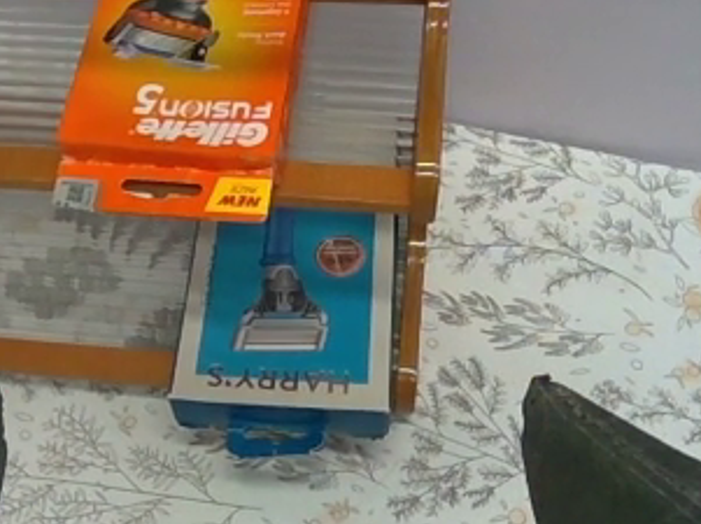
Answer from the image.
Comparing the surface at (103,129) and the surface at (85,296), the smaller distance from the camera belongs to the surface at (103,129).
In the real scene, the surface at (324,91) and the surface at (85,296) are separated by 0.221 m, point to point.
The depth of the surface at (324,91) is 0.445 m.
Relative to the camera, the surface at (671,236) sits at a depth of 0.585 m.
Of the surface at (29,57) and the surface at (504,138), the one in front from the camera's view is the surface at (29,57).
